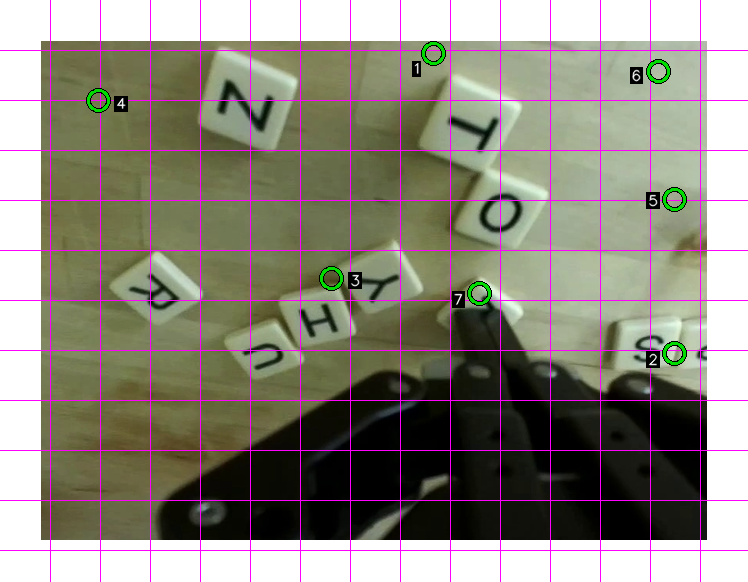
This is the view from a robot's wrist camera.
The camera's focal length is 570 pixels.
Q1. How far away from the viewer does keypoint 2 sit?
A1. The depth is 18.0 centimeters.

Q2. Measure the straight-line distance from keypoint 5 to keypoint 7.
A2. Straight line: 5.7 centimeters.

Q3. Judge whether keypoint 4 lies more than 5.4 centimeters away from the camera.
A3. yes

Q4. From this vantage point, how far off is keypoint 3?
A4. The camera is 16.5 centimeters from keypoint 3.

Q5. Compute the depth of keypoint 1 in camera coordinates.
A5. 12.9 centimeters or so.

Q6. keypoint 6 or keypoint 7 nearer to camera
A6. Keypoint 6, I think.

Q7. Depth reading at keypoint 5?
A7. It's roughly 15.2 centimeters from the lens.

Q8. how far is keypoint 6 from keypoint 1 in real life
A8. I get 5.3 centimeters.

